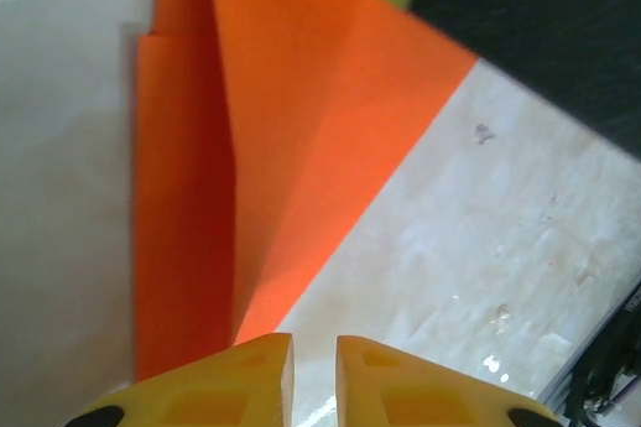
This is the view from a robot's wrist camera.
In the gripper's frame, where vertically is the orange paper at pixel (296,126) compared with the gripper's line of pointing?
Answer: 3.8 cm up
side-to-side offset of the orange paper at pixel (296,126) from fingertips
Answer: 0.4 cm to the left
how far ahead of the gripper tips is the orange paper at pixel (296,126) along its axis
Answer: 2.5 cm
